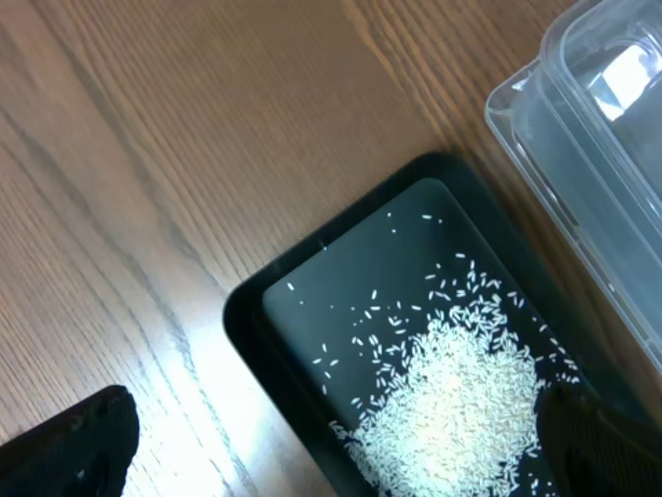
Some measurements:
the surface at <19, 285>–the surface at <79, 383> distance: 8.8 centimetres
the surface at <531, 333>–the surface at <24, 347> distance: 37.8 centimetres
the surface at <342, 65>–the surface at <288, 61> distance: 4.0 centimetres
the surface at <531, 333> depth: 31.4 centimetres
distance from camera to the surface at <19, 285>: 34.2 centimetres
depth of the surface at <79, 383>: 33.8 centimetres
depth of the surface at <24, 347>: 34.1 centimetres
the surface at <288, 61> distance from lens: 33.1 centimetres
